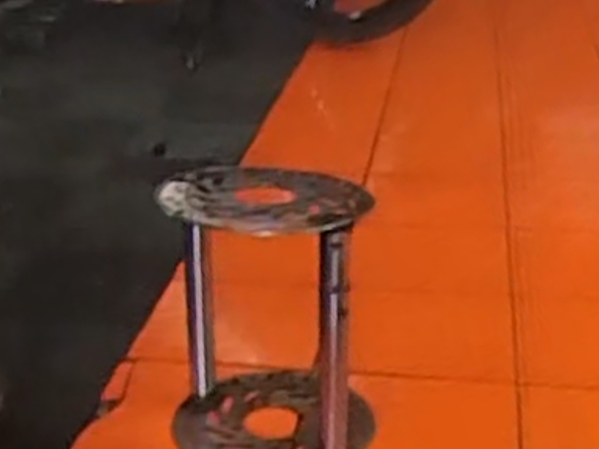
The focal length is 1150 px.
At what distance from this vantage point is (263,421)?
1.093 meters

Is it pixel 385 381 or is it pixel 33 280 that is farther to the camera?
pixel 33 280

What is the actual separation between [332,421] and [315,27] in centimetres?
174.2

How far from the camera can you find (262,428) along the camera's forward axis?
108.5 centimetres

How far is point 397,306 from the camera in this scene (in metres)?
1.354

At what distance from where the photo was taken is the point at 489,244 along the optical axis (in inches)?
58.30

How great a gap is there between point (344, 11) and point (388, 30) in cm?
19.7

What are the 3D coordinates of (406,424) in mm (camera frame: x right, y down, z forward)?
(98, 185, 1075)

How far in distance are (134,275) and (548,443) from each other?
23.99 inches

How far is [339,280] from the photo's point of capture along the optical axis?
37.68 inches

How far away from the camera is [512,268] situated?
1.436 metres

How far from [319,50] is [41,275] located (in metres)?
1.301

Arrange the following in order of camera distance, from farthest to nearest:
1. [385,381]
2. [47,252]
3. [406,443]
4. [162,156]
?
[162,156] → [47,252] → [385,381] → [406,443]

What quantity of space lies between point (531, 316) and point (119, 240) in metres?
0.538

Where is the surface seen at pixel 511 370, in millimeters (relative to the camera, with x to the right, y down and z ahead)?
(249, 173, 1387)

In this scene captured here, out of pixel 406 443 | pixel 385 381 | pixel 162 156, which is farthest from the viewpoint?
pixel 162 156

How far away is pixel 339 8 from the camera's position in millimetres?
2664

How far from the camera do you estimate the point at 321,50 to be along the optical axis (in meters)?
2.598

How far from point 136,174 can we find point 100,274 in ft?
1.027

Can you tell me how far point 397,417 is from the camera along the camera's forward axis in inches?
42.76

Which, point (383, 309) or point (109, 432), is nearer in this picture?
point (109, 432)

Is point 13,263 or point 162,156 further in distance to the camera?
point 162,156

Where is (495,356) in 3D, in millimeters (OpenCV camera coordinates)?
(232, 156, 1389)
